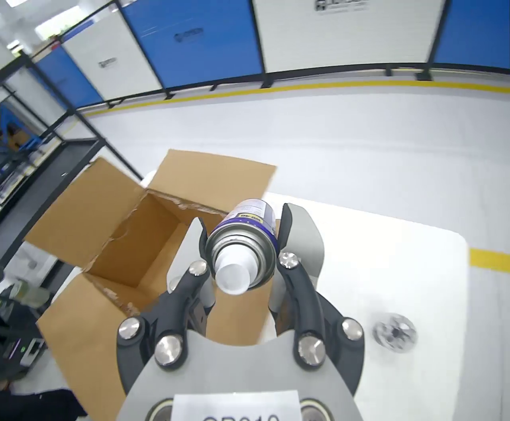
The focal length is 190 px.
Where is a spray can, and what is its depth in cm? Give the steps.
Location: (249, 229)
Opposite edges: (205, 250), (277, 244)
Apparent span = sqrt((277 - 205)**2 + (250 - 244)**2) = 72 px
Real span ~ 3.8 cm
Distance from the camera = focal length * real span / apparent span = 190 * 3.8 / 72 = 10.0 cm
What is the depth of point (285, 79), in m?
2.10
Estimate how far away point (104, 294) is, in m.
0.34
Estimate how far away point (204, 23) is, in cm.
171.6
